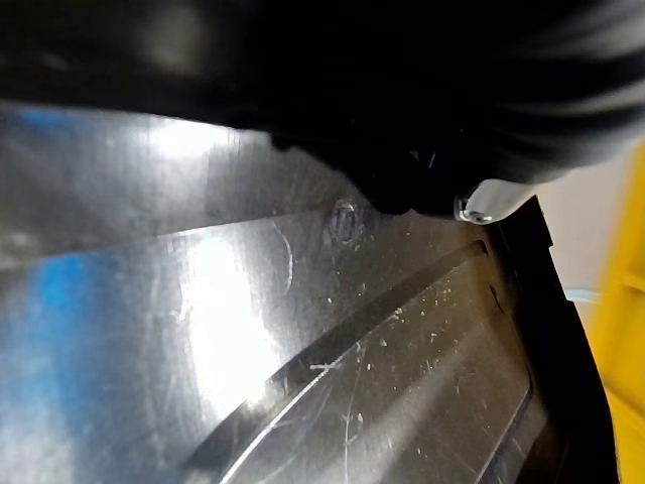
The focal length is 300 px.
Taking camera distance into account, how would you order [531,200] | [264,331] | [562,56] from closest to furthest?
[562,56] → [264,331] → [531,200]

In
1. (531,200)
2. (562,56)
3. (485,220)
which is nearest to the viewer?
(562,56)

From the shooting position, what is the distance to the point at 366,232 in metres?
0.090

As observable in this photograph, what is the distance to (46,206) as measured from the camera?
0.143ft

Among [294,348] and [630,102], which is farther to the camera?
[294,348]

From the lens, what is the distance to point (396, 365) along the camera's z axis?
9.8cm

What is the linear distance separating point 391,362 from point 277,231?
0.187ft

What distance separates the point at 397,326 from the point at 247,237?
2.34 inches

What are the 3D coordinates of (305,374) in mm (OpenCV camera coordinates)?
(-7, 30, 71)

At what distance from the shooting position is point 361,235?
0.291 feet

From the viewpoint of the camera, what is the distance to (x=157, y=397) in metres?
0.052

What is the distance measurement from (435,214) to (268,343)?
7.2cm

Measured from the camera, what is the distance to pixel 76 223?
0.151 ft

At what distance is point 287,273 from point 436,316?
0.232 ft

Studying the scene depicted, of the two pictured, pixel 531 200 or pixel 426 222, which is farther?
pixel 531 200

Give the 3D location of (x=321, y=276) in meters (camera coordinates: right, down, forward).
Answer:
(-0.003, 0.007, 0.078)

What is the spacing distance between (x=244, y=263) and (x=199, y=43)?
41 mm

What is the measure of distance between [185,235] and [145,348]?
0.068ft

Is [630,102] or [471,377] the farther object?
[471,377]

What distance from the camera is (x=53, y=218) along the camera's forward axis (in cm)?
4.4

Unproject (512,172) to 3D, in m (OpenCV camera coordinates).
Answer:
(0.044, -0.019, 0.075)

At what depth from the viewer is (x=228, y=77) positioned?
0.059 m

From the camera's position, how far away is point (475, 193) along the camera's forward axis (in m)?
0.095
